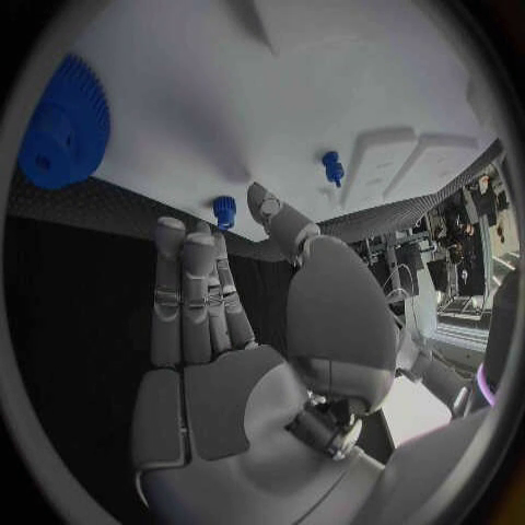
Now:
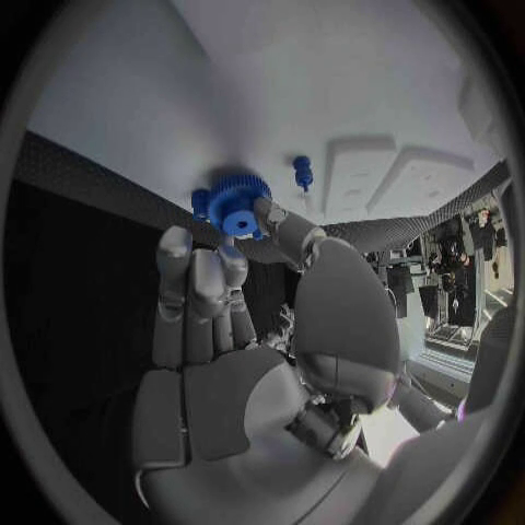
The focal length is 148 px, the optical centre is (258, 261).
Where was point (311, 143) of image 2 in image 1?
[341, 139]
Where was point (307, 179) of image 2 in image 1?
[339, 174]
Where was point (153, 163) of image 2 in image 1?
[171, 173]
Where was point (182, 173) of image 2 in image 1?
[203, 181]
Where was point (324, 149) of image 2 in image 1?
[353, 143]
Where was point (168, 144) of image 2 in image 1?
[191, 149]
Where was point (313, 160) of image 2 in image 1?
[341, 155]
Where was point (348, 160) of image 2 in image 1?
[375, 152]
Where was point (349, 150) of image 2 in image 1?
[377, 143]
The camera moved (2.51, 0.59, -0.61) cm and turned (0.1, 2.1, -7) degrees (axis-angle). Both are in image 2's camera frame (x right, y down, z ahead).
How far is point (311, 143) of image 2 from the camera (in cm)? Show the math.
Match in image 1: (341, 139)
Lens distortion: too large to triangulate
Depth ≈ 8.6 cm
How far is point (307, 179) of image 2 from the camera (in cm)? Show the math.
Match in image 1: (339, 174)
Lens distortion: too large to triangulate
Depth ≈ 9.8 cm
